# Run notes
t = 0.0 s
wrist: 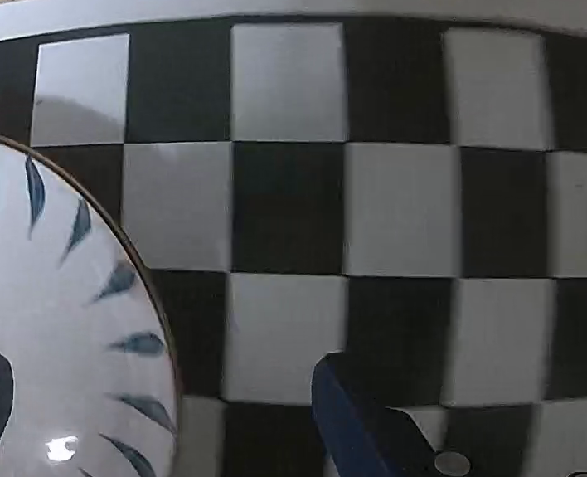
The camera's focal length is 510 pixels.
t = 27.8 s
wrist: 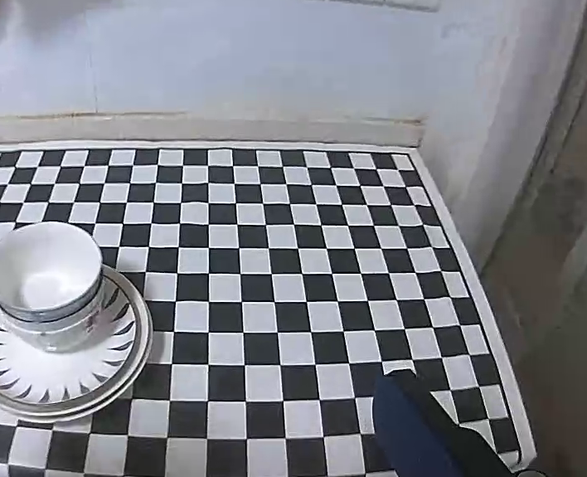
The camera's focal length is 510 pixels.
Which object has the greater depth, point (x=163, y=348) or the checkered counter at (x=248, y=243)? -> the checkered counter at (x=248, y=243)
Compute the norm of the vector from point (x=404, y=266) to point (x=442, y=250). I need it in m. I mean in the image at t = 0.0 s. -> around 0.013 metres
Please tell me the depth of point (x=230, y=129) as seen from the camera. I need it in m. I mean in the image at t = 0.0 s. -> around 0.152 metres
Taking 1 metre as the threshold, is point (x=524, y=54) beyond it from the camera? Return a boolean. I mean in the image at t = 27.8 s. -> false
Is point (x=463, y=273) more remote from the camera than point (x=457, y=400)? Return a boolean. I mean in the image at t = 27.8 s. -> true
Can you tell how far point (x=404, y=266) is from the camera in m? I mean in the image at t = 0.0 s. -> around 0.151 metres
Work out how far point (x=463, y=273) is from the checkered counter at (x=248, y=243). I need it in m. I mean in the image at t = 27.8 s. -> around 0.276 metres
